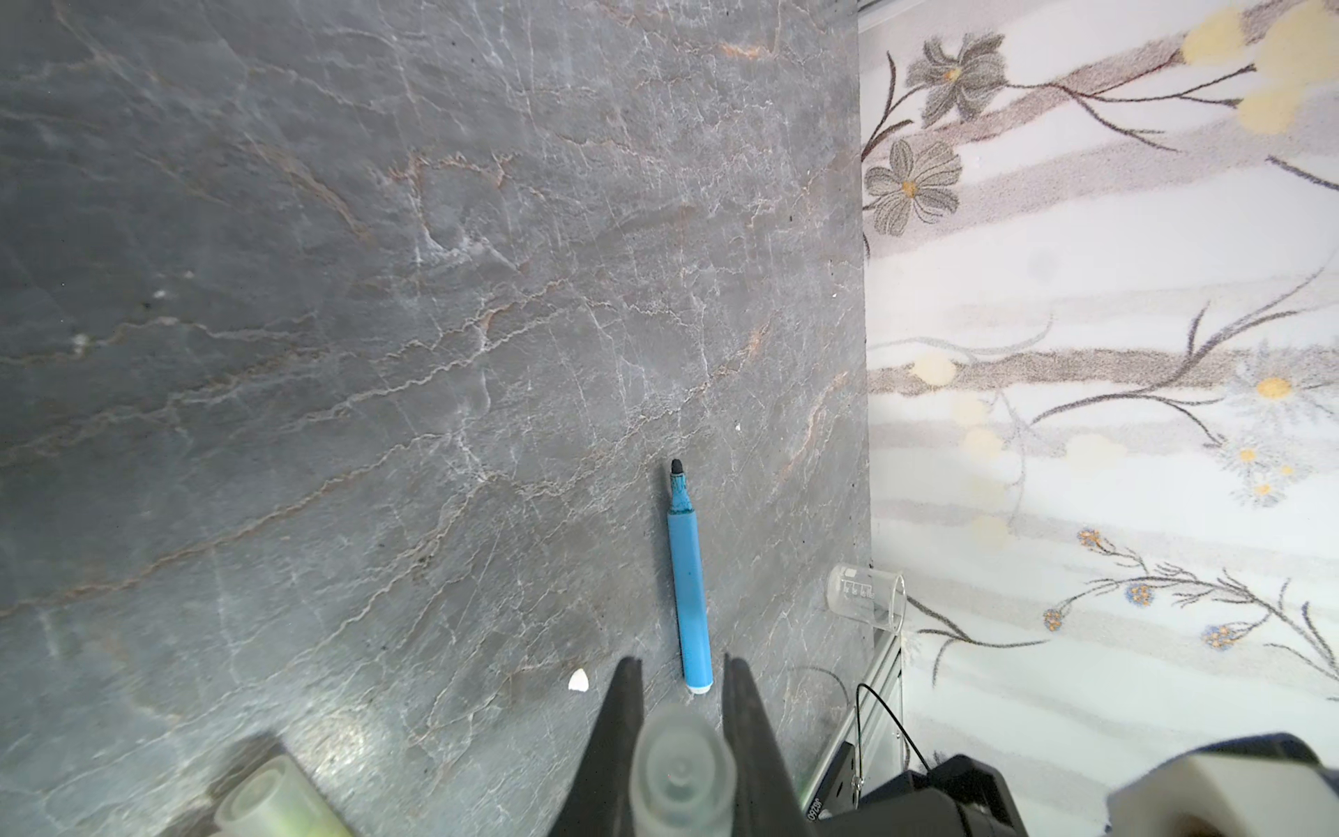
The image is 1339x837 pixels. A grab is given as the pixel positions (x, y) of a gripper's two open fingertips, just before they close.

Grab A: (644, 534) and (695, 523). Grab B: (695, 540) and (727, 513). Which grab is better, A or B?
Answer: A

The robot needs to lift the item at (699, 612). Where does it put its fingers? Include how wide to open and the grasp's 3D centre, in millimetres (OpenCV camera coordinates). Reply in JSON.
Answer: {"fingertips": [[631, 548], [704, 524]], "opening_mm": 60, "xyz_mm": [-7, 59, 245]}

